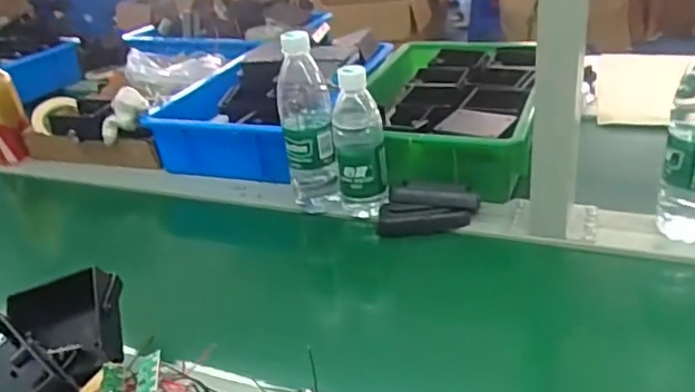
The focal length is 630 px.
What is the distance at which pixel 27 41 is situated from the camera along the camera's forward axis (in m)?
1.522

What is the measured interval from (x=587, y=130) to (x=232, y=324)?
72.1 cm

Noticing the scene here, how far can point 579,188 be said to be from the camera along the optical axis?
1.010m

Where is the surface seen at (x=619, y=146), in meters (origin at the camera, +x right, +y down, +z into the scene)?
(0.425, -0.077, 0.988)

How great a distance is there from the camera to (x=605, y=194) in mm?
1001

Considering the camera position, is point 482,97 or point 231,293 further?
point 231,293

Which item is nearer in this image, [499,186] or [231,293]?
[499,186]

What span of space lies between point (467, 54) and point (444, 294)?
0.443 m

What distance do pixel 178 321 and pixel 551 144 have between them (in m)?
0.813

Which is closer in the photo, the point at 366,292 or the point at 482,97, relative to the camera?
the point at 366,292

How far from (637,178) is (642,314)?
0.880 feet

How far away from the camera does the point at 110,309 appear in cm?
55.2

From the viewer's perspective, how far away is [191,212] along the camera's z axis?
1147mm

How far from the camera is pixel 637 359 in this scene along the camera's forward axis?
2.744 ft

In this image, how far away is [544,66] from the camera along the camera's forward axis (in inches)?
25.19

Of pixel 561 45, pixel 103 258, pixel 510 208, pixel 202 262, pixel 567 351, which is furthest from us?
pixel 103 258

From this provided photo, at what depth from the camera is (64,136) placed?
1024 mm

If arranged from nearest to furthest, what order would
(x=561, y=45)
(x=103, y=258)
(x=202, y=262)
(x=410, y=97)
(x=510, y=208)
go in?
1. (x=561, y=45)
2. (x=510, y=208)
3. (x=410, y=97)
4. (x=202, y=262)
5. (x=103, y=258)

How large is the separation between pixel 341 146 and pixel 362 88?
7.6 cm

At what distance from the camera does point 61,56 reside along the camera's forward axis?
1435 mm

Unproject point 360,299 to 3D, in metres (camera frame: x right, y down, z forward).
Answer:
(0.018, 0.143, 0.880)

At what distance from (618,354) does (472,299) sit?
0.672 feet

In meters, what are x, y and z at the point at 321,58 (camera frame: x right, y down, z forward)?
(-0.042, -0.223, 1.026)
